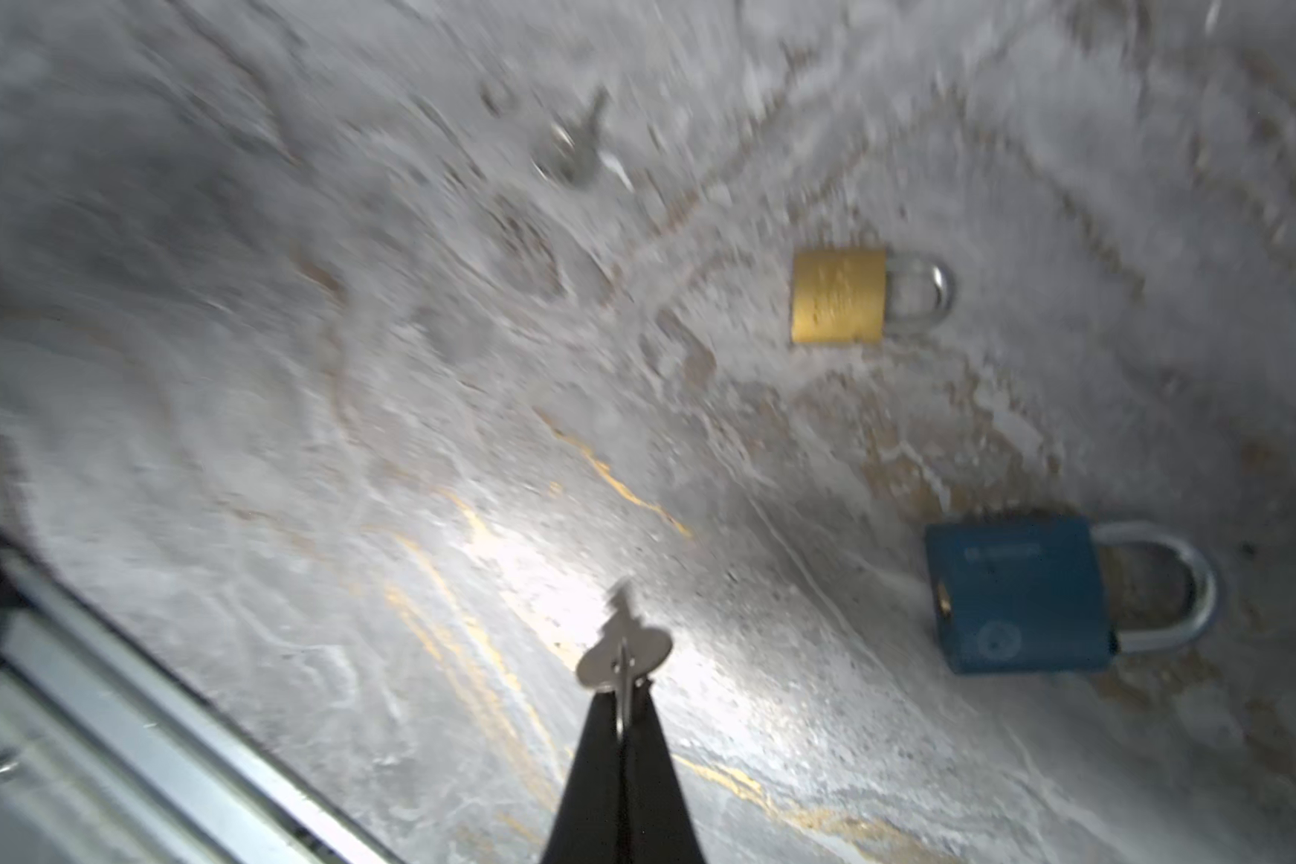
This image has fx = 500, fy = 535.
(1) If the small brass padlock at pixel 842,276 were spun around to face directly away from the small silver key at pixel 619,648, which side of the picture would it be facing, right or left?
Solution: Right.
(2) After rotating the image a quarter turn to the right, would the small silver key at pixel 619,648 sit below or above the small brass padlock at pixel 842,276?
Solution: Above.
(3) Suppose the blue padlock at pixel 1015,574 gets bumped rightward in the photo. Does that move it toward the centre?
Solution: No.
